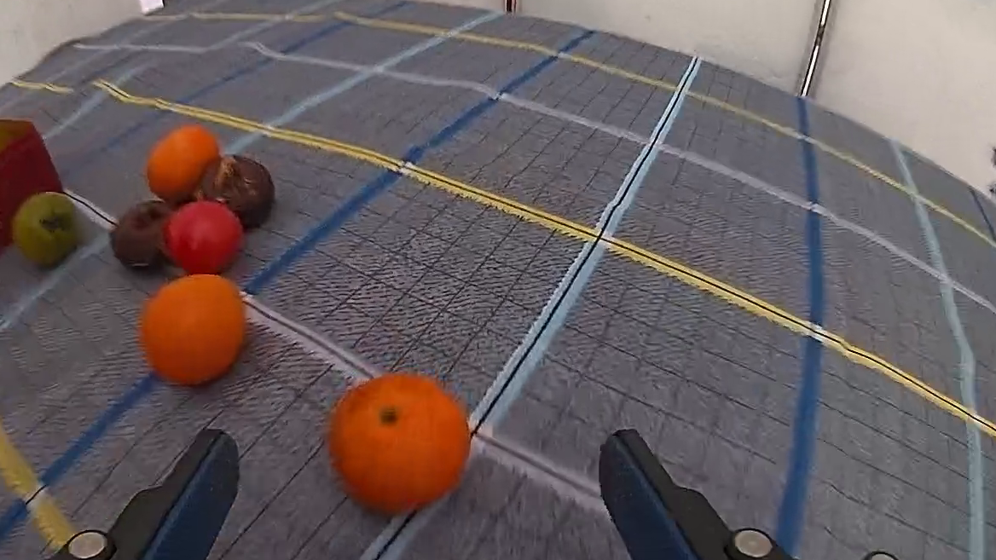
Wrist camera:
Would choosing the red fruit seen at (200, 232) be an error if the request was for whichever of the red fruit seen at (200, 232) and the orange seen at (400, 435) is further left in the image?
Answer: no
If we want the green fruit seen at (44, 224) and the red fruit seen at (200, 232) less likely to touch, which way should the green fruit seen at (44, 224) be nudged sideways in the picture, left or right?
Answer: left
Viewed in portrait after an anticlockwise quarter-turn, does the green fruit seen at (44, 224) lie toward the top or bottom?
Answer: bottom
